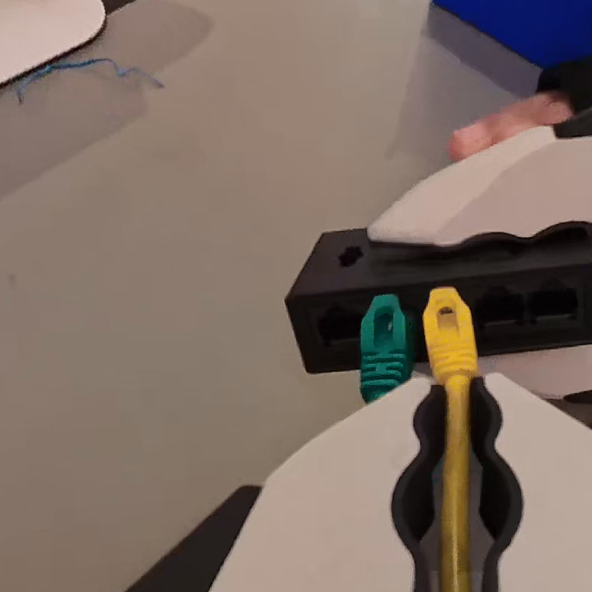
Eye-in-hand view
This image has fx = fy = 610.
Query: Of pixel (314, 284) and pixel (560, 429), which one is farther from the camera? Reply in plain English.
Result: Of the two, pixel (560, 429) and pixel (314, 284), the farther is pixel (314, 284).
Query: Is the gap between the camera and pixel (289, 473) smaller than 0.06 m?
Result: No
Query: Distance of pixel (468, 14) from the lens, in meters? Reply in plain English.
Result: Pixel (468, 14) is at a depth of 0.401 m.
Query: Is distance camera to pixel (479, 321) smaller than 0.2 m?
Result: Yes
Query: Where along the depth axis is pixel (376, 240), counting from the camera, in meters? Reply in plain English.
Result: Looking through the camera, pixel (376, 240) is about 0.178 m away.
